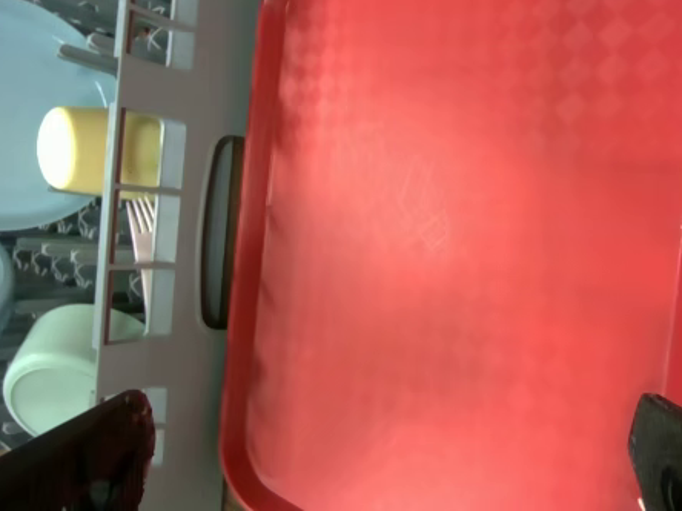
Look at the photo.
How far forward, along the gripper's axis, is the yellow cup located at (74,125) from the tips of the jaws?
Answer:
around 0.251 metres
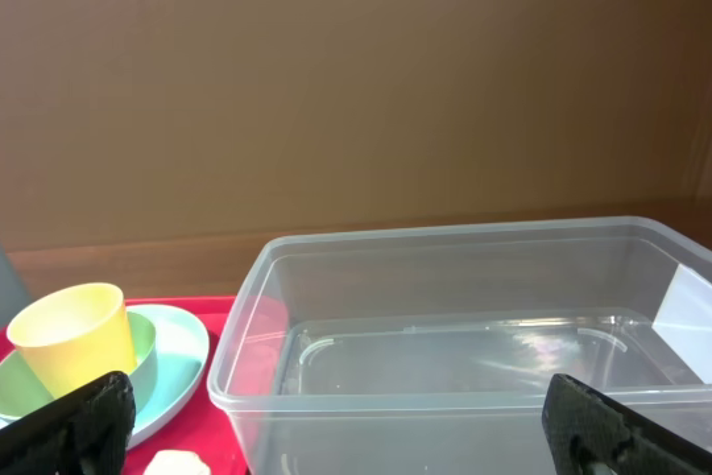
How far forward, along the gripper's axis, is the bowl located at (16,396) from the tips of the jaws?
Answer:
around 0.155 metres
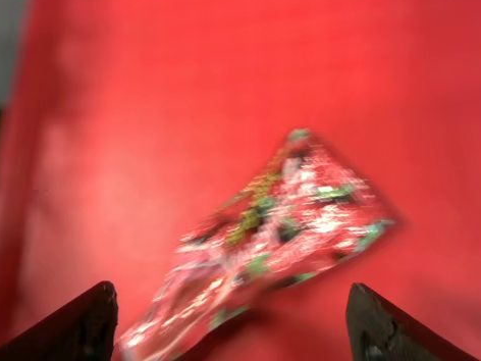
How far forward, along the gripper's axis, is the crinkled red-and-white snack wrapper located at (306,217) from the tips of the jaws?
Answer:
around 0.051 metres
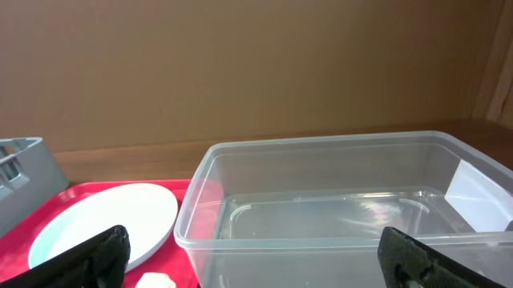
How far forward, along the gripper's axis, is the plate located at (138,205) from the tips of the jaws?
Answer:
around 0.252 metres
